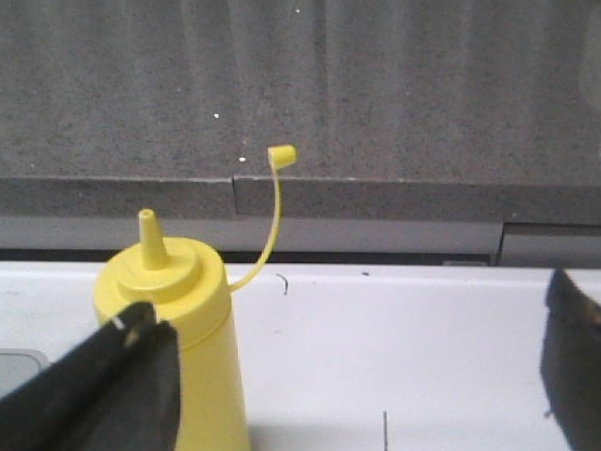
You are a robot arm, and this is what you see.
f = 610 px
Input: Which direction, left or right, aligns the end effector with the tall yellow plastic squeeze bottle?
a) left
b) right
Output: a
Input: If the hand keeps moving straight where it points, how far until the fingertips are level with the tall yellow plastic squeeze bottle?
a) 72 mm
b) 216 mm
c) 150 mm
d) 104 mm
Output: c
